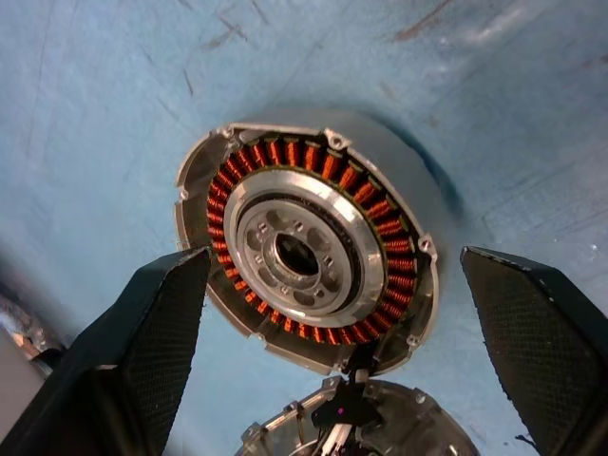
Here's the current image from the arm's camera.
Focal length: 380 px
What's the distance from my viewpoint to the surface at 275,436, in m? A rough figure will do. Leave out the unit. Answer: 0.13
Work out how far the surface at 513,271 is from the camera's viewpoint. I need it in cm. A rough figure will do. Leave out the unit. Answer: 8
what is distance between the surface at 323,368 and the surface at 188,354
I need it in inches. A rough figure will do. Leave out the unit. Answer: 3
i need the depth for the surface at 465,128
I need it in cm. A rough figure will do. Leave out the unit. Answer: 11
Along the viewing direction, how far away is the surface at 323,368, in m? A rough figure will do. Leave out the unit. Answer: 0.14
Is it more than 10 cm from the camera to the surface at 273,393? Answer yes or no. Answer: yes
